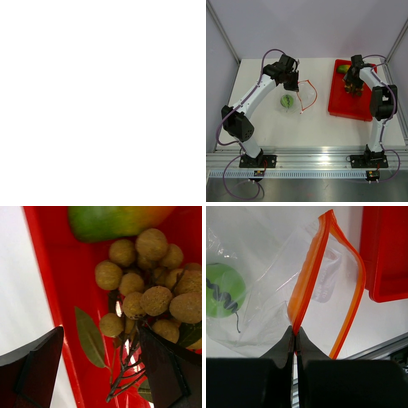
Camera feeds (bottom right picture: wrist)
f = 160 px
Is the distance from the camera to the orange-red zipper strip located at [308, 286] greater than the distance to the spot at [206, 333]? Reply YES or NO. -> NO
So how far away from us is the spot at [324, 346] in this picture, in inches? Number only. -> 16.2
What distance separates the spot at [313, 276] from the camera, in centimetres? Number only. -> 13.9
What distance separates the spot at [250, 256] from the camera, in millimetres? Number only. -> 287
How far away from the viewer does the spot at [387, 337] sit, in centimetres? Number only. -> 47.6
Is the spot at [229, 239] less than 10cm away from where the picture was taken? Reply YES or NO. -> NO
